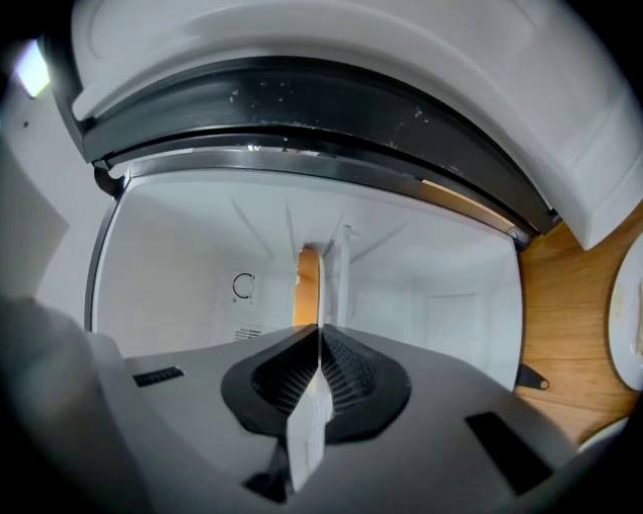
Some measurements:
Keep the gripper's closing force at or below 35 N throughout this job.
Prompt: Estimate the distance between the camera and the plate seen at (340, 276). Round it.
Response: 5 in

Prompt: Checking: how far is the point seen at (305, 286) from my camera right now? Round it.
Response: 5 in

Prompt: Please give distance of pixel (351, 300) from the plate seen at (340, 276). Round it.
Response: 7 in

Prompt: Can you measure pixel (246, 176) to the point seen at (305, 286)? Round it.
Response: 4 in

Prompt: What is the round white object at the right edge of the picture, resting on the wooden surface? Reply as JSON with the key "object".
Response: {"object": "plate"}

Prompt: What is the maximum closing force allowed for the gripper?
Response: 35 N

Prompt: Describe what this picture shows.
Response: A gripper with black ridged fingers reaches into an open white container with a dark rim, beside a wooden surface with white plates on it.

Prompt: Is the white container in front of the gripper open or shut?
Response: Open

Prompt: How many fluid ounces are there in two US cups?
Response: Two US cups hold 16 US fluid ounces.

